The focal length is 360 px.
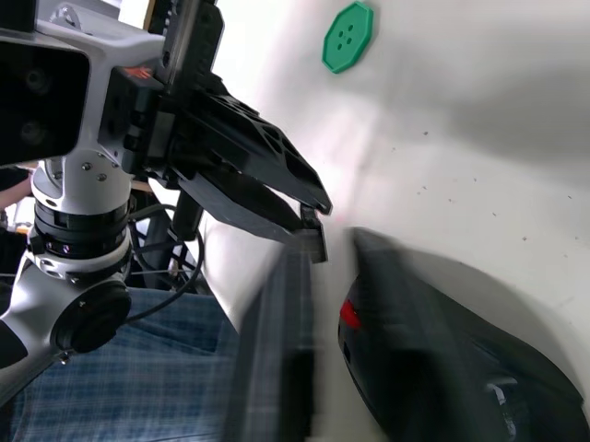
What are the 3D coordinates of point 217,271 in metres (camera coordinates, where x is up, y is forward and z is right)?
(-0.056, 0.363, -0.078)

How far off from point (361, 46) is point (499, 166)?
0.13 m

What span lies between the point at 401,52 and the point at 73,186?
0.699ft

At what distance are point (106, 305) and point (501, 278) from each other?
10.73 inches

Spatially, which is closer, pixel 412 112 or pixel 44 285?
pixel 412 112

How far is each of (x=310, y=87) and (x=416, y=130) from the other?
119 mm

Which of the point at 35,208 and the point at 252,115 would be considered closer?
the point at 252,115

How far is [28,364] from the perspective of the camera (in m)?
0.28

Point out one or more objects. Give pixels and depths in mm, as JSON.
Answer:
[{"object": "green disc", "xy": [349, 34], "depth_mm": 244}]

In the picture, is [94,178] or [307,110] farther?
[307,110]

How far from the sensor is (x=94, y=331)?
284 millimetres

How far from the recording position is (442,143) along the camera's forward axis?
0.598 ft

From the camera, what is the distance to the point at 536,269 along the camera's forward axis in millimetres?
141

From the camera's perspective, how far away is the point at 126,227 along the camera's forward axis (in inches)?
10.70

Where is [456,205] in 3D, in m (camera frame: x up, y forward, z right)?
(0.005, 0.172, 0.077)

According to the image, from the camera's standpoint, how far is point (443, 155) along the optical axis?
7.12 inches

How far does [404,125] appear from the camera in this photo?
20.5 cm

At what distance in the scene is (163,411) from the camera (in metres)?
0.66
